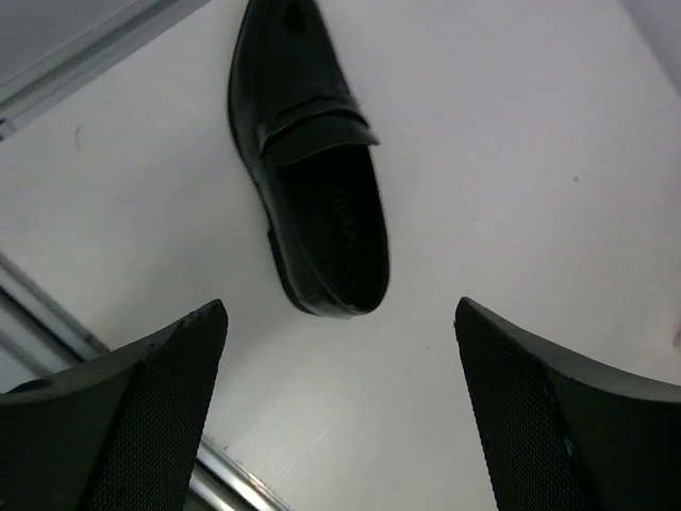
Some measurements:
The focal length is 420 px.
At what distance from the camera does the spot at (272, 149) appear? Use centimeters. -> 29.7
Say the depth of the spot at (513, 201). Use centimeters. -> 45.2
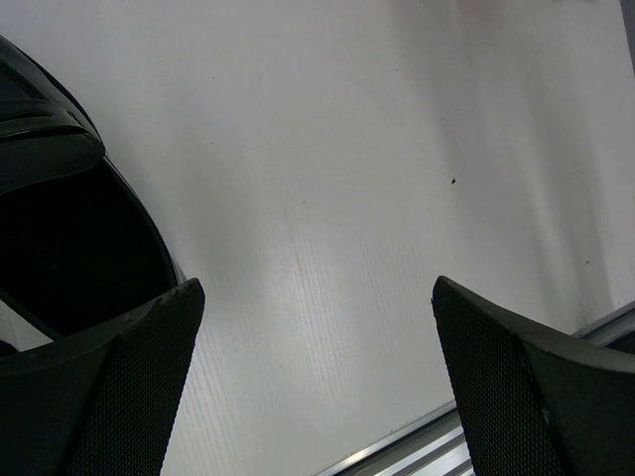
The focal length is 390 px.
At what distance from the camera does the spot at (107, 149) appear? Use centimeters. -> 28.3
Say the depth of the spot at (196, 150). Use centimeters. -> 31.0
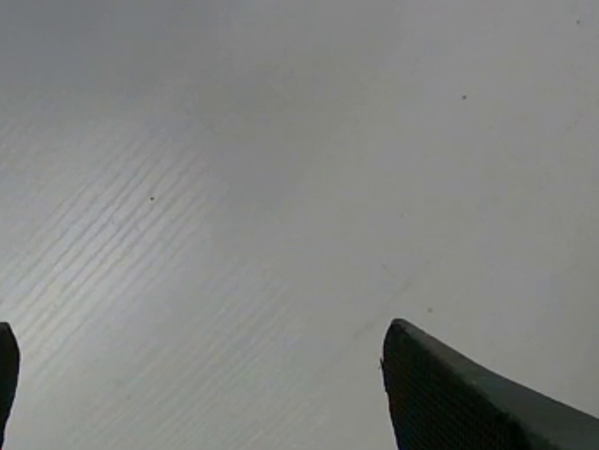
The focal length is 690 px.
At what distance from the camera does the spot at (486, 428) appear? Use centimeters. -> 9.9
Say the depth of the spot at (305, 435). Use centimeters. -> 30.4
